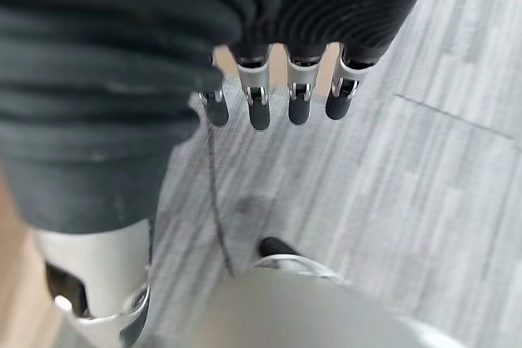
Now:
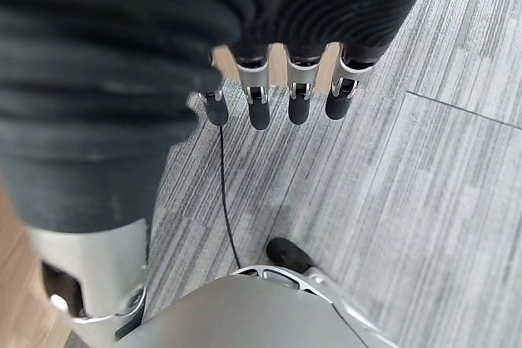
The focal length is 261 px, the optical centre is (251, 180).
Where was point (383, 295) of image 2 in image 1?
[371, 291]
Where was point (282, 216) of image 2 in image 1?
[274, 215]
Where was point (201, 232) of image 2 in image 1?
[192, 231]
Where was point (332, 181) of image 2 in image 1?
[323, 181]
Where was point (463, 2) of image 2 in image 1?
[449, 8]
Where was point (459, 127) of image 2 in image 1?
[443, 131]
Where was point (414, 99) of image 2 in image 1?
[401, 102]
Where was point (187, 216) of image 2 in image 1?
[177, 214]
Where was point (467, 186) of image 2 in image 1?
[450, 188]
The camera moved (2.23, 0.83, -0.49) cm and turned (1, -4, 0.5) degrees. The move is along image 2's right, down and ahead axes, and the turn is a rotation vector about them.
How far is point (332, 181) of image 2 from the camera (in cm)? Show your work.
In image 1: (323, 181)
Lens distortion: small
Without the rotation = (323, 181) rotated by (-1, 4, -0.5) degrees = (343, 185)
Disparity in x = 343 - 332 = 11 px
Pixels from centre = 343 - 251 = 92 px
Depth = (focal length * move right - pixels from centre * move ahead) / disparity = (261 * 2.23 - 92 * (-0.49)) / 11 = (582.03 - (-45.08)) / 11 = 627.11 / 11 = 57.0 cm
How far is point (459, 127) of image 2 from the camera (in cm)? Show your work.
In image 1: (443, 131)
Lens distortion: small
Without the rotation = (443, 131) rotated by (-1, 4, -0.5) degrees = (471, 131)
Disparity in x = 471 - 459 = 12 px
Pixels from centre = 471 - 251 = 220 px
Depth = (focal length * move right - pixels from centre * move ahead) / disparity = (261 * 2.23 - 220 * (-0.49)) / 12 = (582.03 - (-107.8)) / 12 = 689.83 / 12 = 57.5 cm
